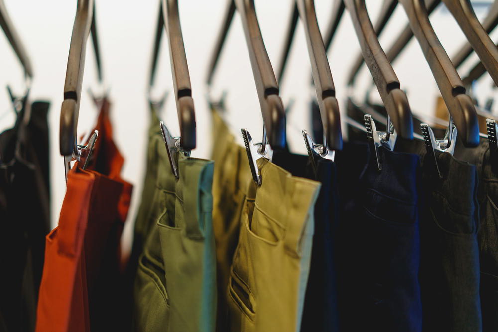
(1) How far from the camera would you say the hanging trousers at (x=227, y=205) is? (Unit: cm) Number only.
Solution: 48.2
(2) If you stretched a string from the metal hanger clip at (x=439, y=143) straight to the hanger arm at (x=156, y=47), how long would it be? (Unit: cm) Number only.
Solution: 32.1
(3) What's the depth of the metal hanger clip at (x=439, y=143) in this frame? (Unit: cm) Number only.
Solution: 39.0
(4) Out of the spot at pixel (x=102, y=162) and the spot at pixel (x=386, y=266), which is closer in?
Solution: spot at pixel (x=386, y=266)
